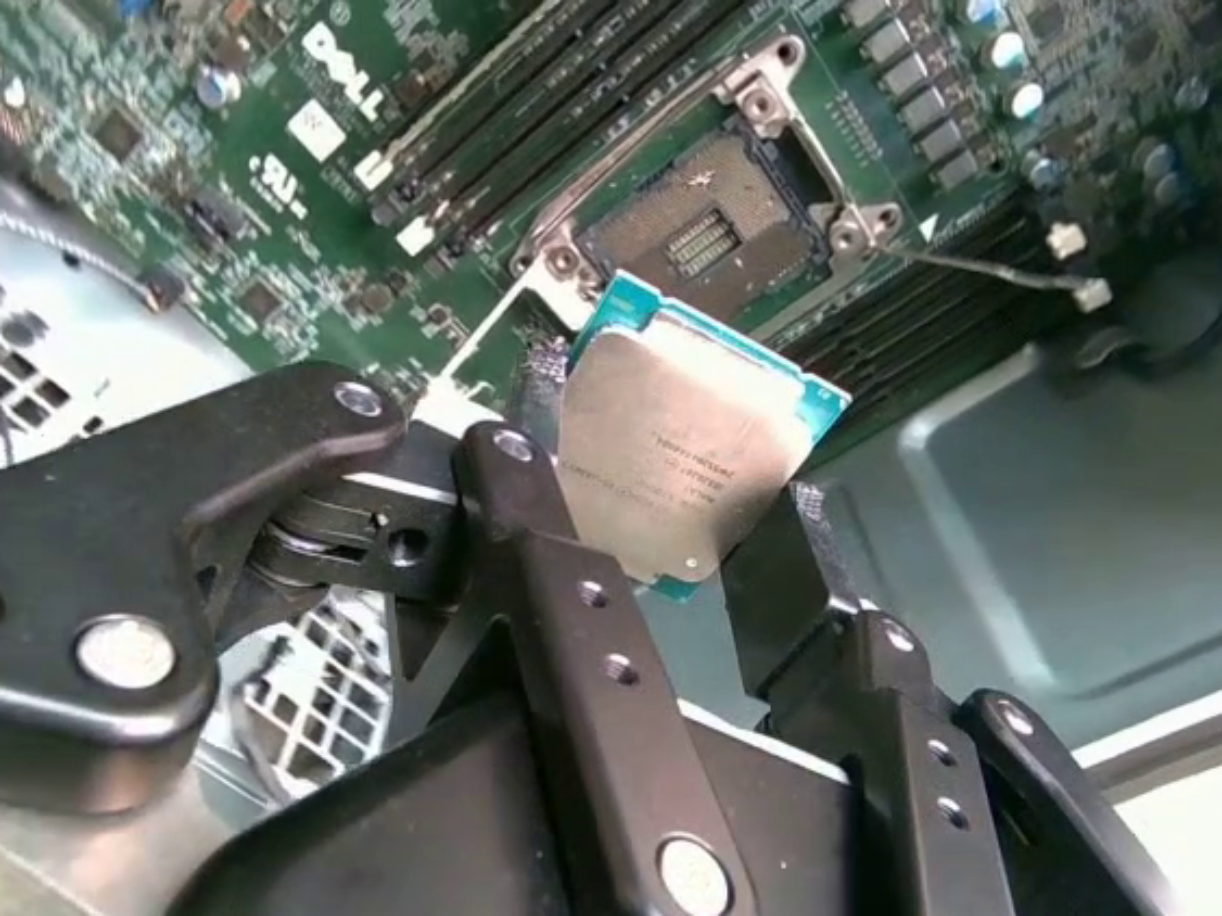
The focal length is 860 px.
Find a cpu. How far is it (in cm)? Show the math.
Pixel: (695, 443)
Endpoints: (564, 388), (772, 502)
Size in the image = √((772 - 564)² + (502 - 388)²) = 237 px
Actual size ≈ 4.2 cm
Depth = focal length × actual size / size in the image = 860 × 4.2 / 237 = 15.2 cm
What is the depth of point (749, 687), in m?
0.14
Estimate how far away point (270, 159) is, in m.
0.25
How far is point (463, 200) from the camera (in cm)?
25.0
